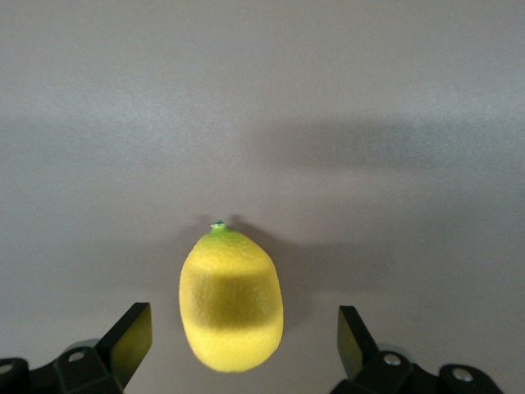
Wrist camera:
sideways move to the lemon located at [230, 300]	9 mm left
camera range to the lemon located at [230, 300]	175 mm
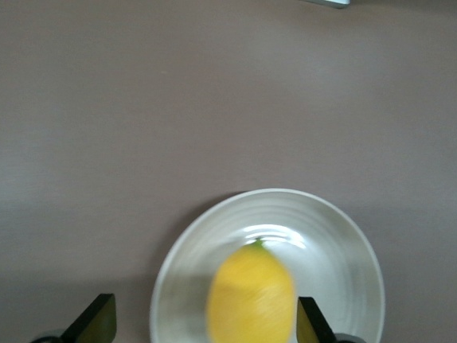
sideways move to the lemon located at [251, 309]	27 mm right
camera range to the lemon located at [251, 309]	202 mm
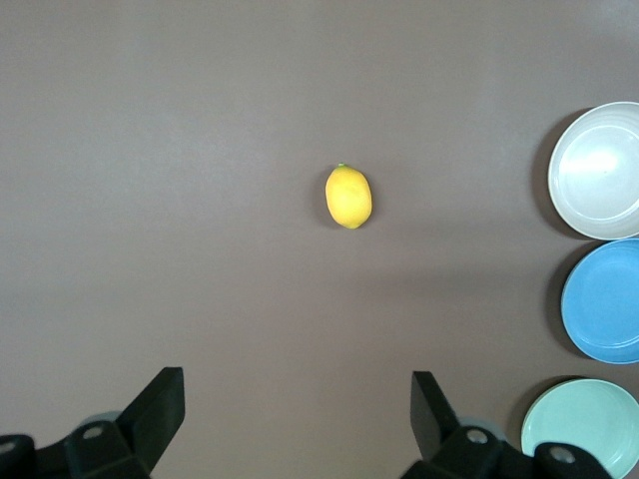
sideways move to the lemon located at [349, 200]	47 mm right
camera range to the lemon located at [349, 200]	524 mm
